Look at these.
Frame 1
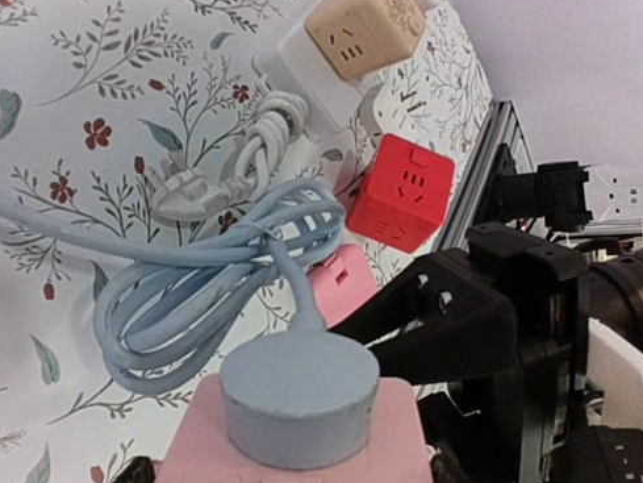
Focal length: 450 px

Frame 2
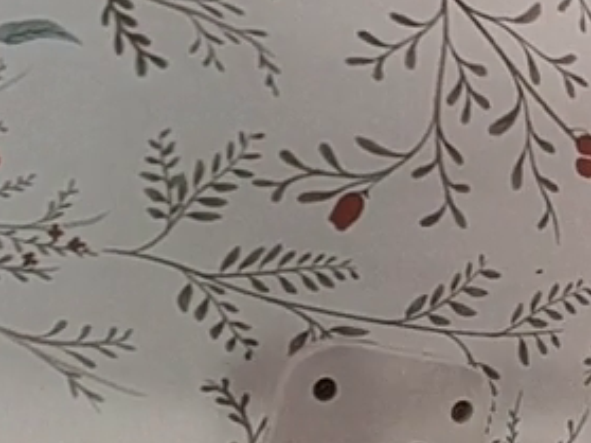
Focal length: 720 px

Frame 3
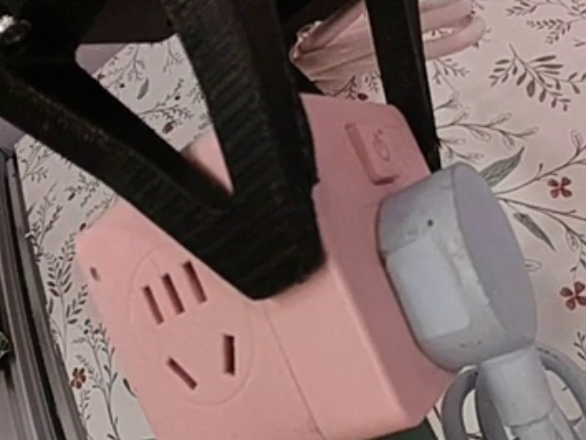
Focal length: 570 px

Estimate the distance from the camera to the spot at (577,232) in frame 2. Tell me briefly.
It's about 20.1 centimetres away.
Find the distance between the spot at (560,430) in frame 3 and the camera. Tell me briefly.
Close to 9.4 centimetres.
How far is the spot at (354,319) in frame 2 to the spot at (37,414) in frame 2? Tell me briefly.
The distance is about 8.7 centimetres.
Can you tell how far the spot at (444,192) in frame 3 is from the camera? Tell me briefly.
9.0 centimetres, roughly.
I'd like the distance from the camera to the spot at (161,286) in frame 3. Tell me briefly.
Maybe 10.3 centimetres.
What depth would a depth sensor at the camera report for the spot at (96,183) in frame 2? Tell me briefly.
Depth: 18.4 centimetres.
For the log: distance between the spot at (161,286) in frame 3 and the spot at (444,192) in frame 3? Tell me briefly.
It's about 5.4 centimetres.
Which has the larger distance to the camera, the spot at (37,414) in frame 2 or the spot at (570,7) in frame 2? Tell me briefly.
That's the spot at (570,7) in frame 2.
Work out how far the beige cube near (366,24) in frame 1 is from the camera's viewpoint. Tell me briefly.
The depth is 26.4 centimetres.
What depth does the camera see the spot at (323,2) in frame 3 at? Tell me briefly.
Around 14.7 centimetres.
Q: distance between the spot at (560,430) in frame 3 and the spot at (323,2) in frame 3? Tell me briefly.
About 12.0 centimetres apart.
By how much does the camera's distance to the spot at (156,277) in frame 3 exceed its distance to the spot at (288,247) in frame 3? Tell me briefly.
That's about 2.3 centimetres.
